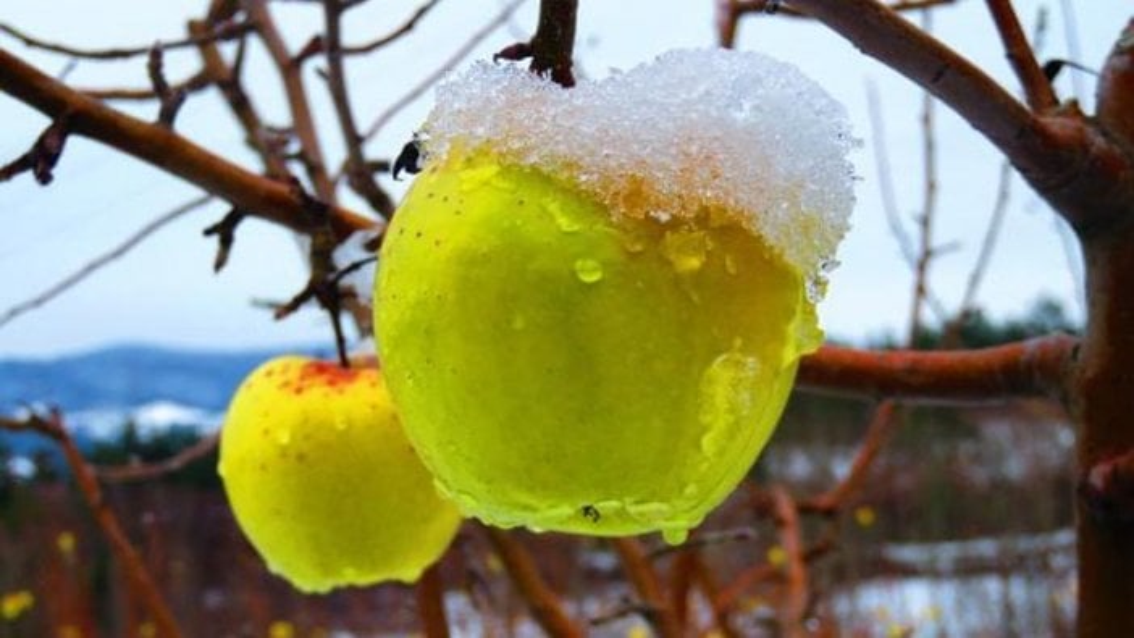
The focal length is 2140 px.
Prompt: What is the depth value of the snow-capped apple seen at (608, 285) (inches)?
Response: ~14.2 inches

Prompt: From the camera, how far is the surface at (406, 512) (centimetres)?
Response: ~53.3 centimetres

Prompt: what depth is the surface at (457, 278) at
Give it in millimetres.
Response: ~365 millimetres

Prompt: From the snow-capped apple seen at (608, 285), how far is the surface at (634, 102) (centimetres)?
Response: ~3.6 centimetres

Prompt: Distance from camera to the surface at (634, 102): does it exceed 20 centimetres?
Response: yes

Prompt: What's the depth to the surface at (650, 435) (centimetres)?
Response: ~36.3 centimetres

